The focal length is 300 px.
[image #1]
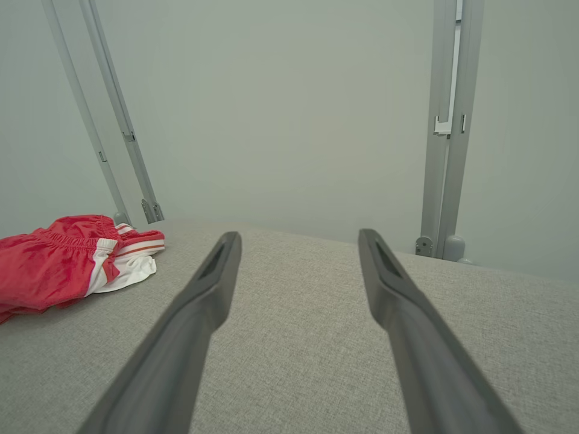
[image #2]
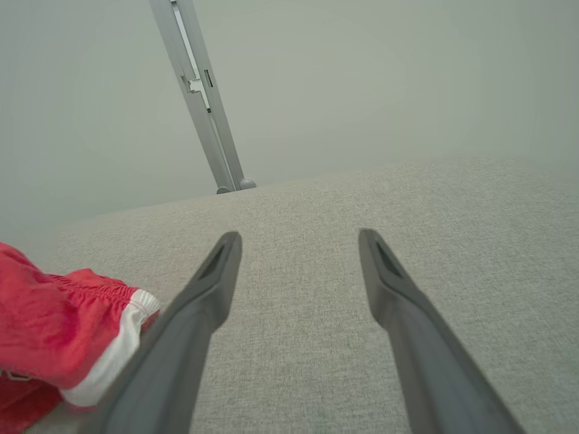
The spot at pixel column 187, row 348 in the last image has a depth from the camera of 2.7 in.
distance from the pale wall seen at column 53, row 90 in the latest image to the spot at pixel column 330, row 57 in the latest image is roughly 23.5 in
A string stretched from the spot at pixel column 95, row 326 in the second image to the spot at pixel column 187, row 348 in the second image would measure 5.5 in.
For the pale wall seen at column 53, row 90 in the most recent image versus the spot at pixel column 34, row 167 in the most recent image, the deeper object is the spot at pixel column 34, row 167 in the most recent image.
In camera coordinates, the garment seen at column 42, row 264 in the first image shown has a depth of 14.2 in.
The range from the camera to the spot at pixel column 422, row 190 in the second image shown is 13.0 in.
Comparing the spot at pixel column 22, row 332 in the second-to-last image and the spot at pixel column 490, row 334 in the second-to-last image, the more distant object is the spot at pixel column 22, row 332 in the second-to-last image.
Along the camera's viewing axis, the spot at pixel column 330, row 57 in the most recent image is 23.8 in out.
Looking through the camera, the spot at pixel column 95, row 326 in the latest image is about 6.7 in away.
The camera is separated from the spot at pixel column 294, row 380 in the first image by 9.5 in.
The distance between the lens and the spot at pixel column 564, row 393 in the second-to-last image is 8.0 in.
